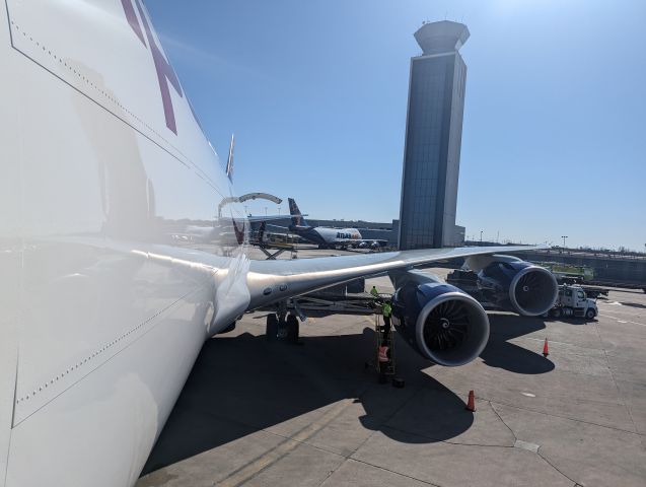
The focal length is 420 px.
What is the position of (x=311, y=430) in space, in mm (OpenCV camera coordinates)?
(-189, 3173, 7188)

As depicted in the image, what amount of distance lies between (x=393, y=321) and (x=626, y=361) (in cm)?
780

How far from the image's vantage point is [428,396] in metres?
8.96

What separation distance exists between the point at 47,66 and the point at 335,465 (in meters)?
6.03

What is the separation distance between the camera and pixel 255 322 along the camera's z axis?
617 inches

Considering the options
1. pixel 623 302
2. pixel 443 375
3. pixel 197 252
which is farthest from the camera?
pixel 623 302

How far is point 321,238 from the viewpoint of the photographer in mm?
66688

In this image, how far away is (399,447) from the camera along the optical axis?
22.0ft

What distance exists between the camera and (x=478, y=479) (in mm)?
5887

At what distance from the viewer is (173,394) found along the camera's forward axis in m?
4.41

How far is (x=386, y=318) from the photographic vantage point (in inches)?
412

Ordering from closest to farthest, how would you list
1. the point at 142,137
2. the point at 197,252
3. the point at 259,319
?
the point at 142,137 < the point at 197,252 < the point at 259,319

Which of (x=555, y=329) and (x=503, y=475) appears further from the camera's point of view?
(x=555, y=329)

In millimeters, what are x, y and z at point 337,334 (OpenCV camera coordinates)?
(479, 3062, 14297)

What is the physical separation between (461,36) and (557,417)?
77.4m

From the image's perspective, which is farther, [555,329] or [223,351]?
[555,329]

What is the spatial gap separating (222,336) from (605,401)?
33.7 feet

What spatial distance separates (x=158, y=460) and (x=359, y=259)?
8.17 m

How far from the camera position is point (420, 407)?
8352 mm

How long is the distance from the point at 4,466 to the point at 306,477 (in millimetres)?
4965

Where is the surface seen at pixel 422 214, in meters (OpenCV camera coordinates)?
(15.00, -4.36, 63.97)

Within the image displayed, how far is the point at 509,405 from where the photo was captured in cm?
870

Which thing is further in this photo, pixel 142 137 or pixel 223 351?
pixel 223 351
